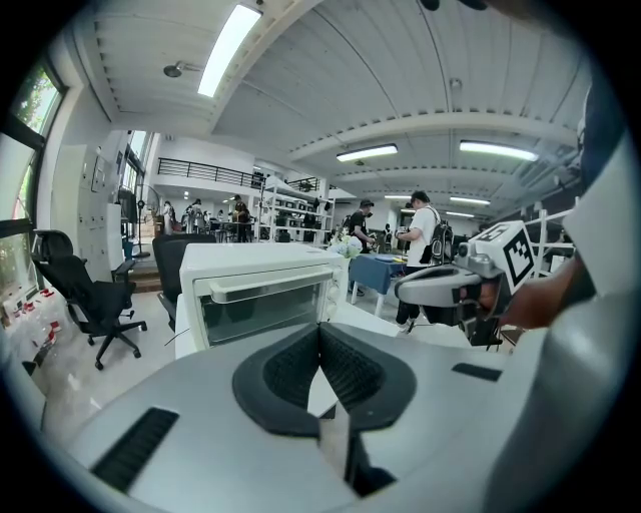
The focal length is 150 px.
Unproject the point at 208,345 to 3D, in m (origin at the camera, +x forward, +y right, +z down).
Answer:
(0.245, -0.234, 0.193)

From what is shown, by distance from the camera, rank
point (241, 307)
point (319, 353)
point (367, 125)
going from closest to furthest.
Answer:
point (319, 353)
point (241, 307)
point (367, 125)

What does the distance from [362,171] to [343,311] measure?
14.534ft

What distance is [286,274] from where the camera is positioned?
0.347m

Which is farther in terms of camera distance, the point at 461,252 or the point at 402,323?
the point at 402,323

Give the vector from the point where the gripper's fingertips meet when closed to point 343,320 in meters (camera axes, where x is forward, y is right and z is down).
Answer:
(0.466, 0.083, 0.217)

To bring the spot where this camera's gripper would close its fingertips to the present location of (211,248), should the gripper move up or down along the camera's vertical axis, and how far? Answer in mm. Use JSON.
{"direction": "up", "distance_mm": 65}

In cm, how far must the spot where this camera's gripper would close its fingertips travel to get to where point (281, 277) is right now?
24.8

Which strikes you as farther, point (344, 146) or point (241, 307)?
point (344, 146)

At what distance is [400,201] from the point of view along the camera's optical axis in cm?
461.5

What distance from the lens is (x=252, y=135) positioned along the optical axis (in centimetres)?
247.8

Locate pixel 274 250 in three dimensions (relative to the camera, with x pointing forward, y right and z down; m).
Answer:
(0.430, -0.133, -0.007)

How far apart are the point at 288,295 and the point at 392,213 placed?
5.055 meters

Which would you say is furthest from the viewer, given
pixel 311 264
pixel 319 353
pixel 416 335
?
pixel 416 335

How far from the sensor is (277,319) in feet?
1.300

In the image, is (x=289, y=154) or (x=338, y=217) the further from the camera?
(x=338, y=217)

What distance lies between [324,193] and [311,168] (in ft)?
2.756

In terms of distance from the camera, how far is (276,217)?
320.2cm

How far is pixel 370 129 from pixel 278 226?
2.532m

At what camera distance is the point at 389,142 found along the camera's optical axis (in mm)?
2359

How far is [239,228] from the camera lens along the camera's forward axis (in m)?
3.783

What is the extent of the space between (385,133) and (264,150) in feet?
8.482

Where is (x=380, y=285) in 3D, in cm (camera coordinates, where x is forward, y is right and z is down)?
(167.0, 69.3, 37.1)

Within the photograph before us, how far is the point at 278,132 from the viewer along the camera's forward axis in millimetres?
2448

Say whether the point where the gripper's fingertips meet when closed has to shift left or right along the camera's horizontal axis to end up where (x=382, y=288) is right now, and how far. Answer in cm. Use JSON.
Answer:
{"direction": "right", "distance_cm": 69.7}

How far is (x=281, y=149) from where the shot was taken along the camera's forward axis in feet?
10.348

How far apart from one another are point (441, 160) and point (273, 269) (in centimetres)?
412.0
